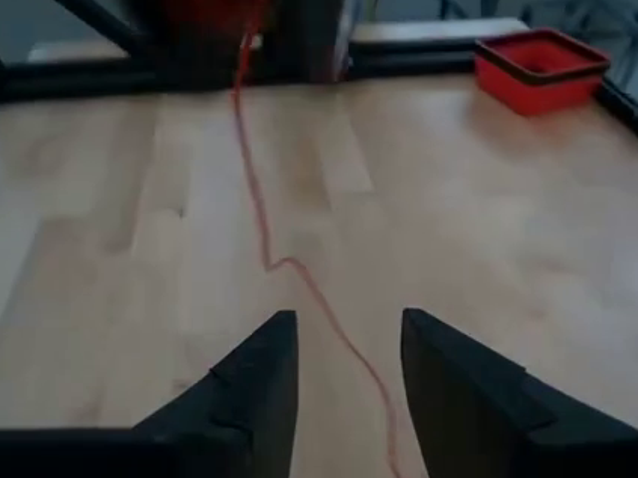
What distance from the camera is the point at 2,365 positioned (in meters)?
0.314

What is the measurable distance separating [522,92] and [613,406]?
36.1cm

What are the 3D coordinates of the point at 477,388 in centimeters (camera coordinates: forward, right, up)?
(6.9, 2.2, -2.1)

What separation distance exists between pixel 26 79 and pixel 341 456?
1.938 ft

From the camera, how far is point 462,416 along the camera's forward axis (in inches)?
2.88

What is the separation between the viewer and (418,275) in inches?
14.97

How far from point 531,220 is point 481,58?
0.252m

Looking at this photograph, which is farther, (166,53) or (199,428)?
(166,53)

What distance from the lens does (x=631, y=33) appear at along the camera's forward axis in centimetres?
271.1

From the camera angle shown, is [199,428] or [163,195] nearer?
[199,428]

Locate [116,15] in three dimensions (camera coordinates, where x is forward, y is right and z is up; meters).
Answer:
(0.564, -0.236, 0.260)

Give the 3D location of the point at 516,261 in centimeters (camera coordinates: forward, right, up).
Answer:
(39.3, 15.7, -1.8)

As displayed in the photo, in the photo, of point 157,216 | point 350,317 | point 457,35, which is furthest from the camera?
point 457,35

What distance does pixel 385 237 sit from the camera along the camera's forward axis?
0.412m

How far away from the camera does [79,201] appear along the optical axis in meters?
0.442

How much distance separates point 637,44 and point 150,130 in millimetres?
1707

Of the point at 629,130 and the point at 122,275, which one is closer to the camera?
the point at 122,275

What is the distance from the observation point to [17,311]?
347 millimetres

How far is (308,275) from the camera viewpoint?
0.379 meters

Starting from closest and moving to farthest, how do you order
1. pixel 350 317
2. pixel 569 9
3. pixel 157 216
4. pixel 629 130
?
pixel 350 317 < pixel 157 216 < pixel 629 130 < pixel 569 9

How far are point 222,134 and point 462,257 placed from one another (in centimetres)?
28.6

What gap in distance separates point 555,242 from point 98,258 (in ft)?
1.229

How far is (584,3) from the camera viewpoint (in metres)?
2.971
